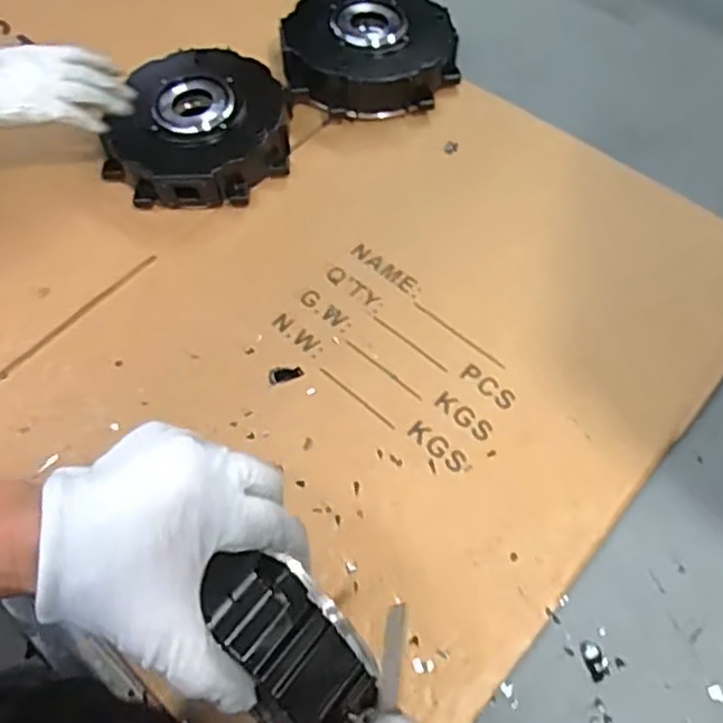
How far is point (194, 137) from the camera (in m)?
0.666
